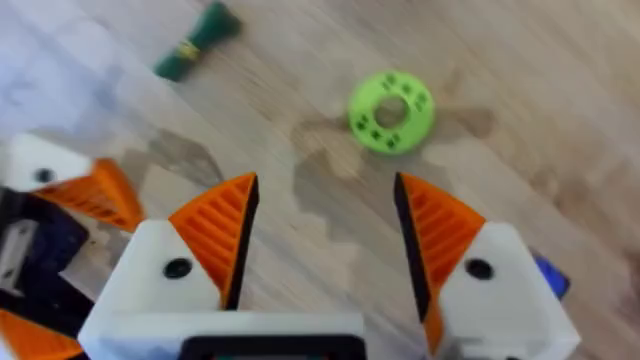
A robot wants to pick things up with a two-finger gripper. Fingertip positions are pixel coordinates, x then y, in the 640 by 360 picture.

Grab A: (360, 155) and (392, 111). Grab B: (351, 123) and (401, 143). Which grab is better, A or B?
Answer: A

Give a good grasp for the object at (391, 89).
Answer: [[390, 114], [406, 157]]

